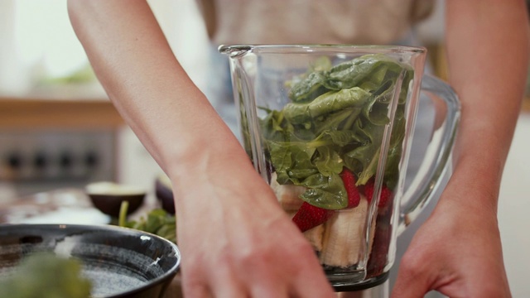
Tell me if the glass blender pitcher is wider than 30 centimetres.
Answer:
No
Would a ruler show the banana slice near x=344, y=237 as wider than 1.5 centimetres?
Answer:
Yes
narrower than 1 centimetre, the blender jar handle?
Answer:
No
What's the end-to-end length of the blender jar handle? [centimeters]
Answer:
13.5 centimetres
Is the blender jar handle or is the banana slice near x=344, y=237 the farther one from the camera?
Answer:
The blender jar handle
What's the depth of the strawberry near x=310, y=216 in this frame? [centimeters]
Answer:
72.5 centimetres
